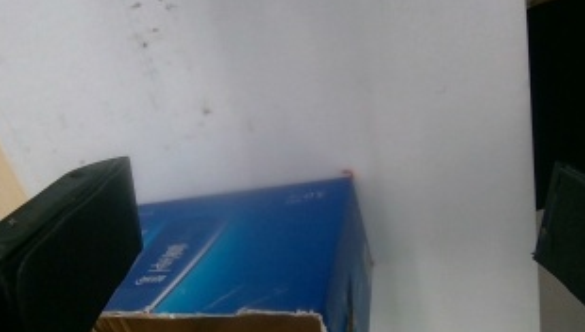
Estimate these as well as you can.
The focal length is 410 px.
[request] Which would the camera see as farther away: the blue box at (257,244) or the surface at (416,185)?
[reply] surface at (416,185)
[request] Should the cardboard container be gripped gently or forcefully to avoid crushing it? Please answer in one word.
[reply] Gently
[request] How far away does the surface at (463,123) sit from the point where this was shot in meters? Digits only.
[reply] 0.320
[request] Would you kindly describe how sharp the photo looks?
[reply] The photo looks rather soft and slightly blurry, without much fine detail.
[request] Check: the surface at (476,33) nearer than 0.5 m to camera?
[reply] yes
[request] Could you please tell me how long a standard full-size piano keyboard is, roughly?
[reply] A standard 88-key piano keyboard is roughly 1.2 metres long.
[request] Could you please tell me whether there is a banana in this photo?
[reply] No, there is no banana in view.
